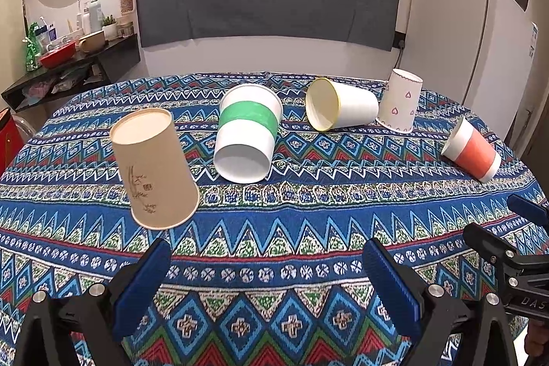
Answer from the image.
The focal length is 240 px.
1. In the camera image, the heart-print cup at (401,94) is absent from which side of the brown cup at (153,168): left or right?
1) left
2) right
1
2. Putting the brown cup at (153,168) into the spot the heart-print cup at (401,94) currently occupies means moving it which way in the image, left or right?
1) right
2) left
1
